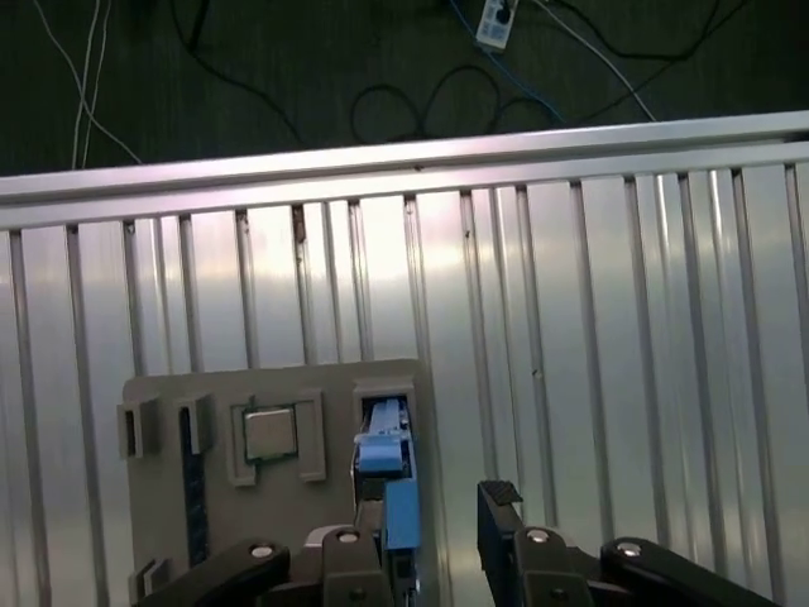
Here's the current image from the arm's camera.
Prompt: In a horizontally flipped copy of this photo, is the disk to the left or right of the small square chip at (271, 436)?
Options: left | right
Response: left

Prompt: Suppose a lens blur is added that grows stronger with distance from the camera. Which of the small square chip at (271, 436) or the disk would be more blurred?
Options: the small square chip | the disk
Response: the small square chip

Prompt: If a scanner swept across the photo starting from its right edge, which would it reach first, the disk or the small square chip at (271, 436)?
Options: the small square chip | the disk
Response: the disk

